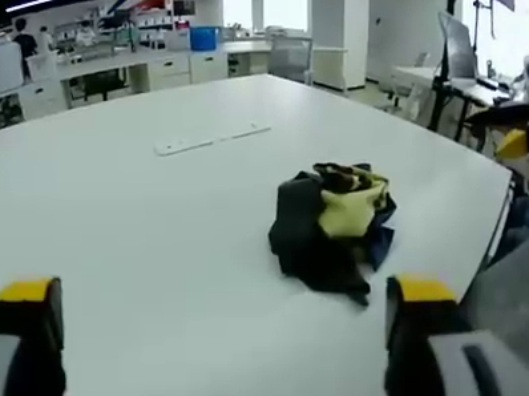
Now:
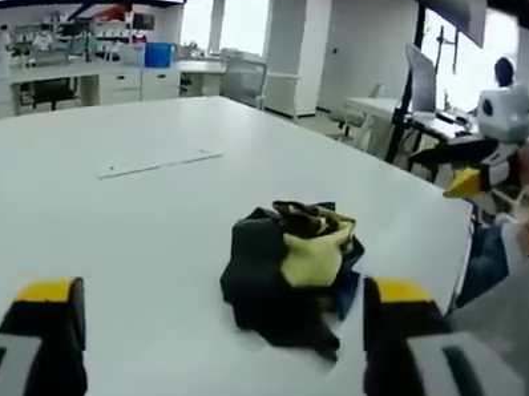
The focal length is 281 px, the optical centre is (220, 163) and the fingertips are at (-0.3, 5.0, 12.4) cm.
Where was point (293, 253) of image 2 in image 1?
[329, 207]
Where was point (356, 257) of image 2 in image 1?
[389, 212]
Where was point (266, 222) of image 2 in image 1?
[306, 182]
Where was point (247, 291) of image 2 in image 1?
[291, 244]
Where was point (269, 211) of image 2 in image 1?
[310, 173]
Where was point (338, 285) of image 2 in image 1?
[370, 236]
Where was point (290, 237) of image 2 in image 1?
[326, 193]
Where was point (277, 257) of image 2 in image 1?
[316, 212]
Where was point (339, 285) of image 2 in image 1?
[371, 236]
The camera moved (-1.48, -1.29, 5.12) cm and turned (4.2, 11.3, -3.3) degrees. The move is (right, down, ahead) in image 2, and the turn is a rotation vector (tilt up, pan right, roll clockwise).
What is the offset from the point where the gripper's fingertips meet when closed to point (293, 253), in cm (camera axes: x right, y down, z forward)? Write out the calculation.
In image 1: (329, 207)
Lens distortion: too large to triangulate
Depth by eye ≈ 28.1 cm
Right of the camera ≈ 7.7 cm
Down from the camera ≈ 9.5 cm
Offset = (right, down, depth) - fingertips = (7.7, 9.5, 28.1) - (-0.3, 5.0, 12.4) = (8.0, 4.5, 15.7) cm
Would the fingertips close on that exact spot? no
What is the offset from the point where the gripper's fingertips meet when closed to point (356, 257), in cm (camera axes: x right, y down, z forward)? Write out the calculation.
In image 1: (389, 212)
Lens distortion: too large to triangulate
Depth by eye ≈ 29.6 cm
Right of the camera ≈ 16.4 cm
Down from the camera ≈ 11.3 cm
Offset = (right, down, depth) - fingertips = (16.4, 11.3, 29.6) - (-0.3, 5.0, 12.4) = (16.7, 6.3, 17.2) cm
Would the fingertips close on that exact spot? no
